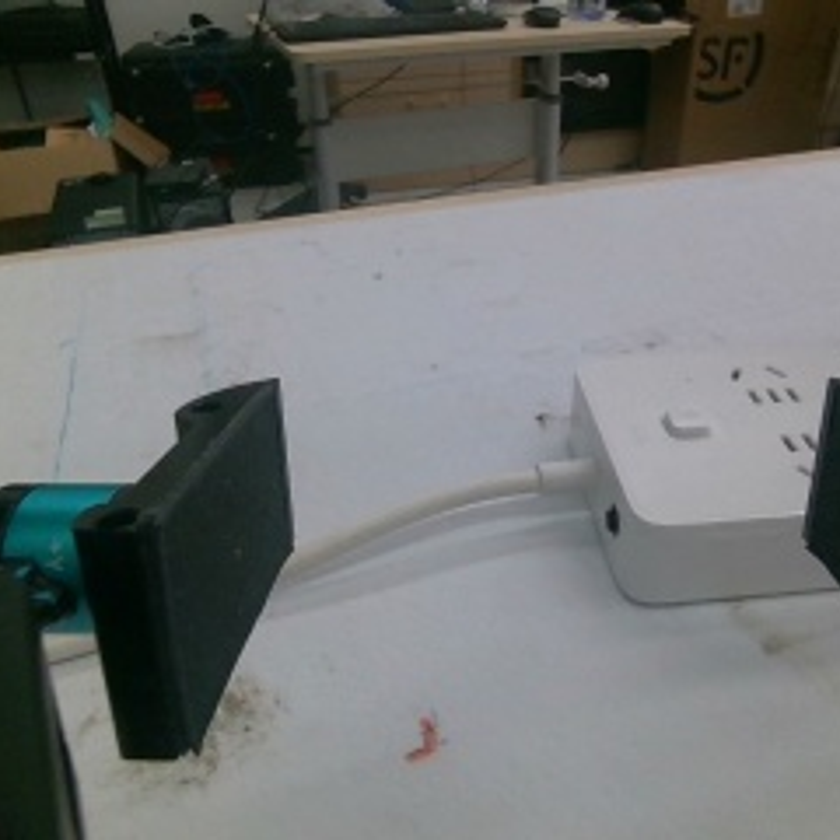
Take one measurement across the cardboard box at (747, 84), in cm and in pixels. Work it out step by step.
Physical size ~ 58.4 cm
Edge pixels: (652, 84), (824, 84)
Size in the image = 824 - 652 = 172 px
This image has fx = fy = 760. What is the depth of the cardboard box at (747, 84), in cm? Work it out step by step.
Distance from the camera = focal length * physical size / size in the image = 760 * 58.4 / 172 = 258.0 cm
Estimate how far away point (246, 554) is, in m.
0.088
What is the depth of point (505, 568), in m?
0.222
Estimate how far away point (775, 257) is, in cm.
41.4
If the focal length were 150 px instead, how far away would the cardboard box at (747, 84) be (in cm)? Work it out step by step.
Distance from the camera = focal length * physical size / size in the image = 150 * 58.4 / 172 = 50.9 cm
